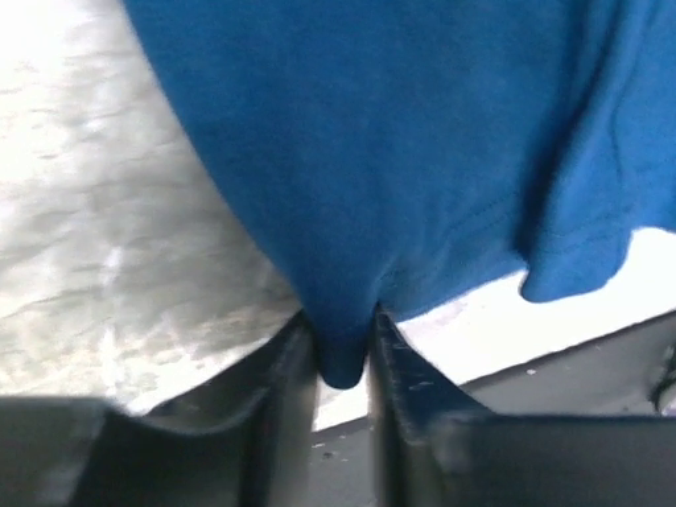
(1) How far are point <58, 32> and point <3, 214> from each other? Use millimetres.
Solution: Straight line: 37 mm.
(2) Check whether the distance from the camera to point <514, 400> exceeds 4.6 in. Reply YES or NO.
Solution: YES
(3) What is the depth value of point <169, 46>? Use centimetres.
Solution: I'd estimate 9.0 cm.
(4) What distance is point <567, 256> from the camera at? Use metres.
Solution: Maybe 0.163 m.
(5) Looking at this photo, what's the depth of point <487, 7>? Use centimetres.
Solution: Roughly 10.8 cm.
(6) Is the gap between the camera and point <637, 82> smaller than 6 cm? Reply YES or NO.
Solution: NO
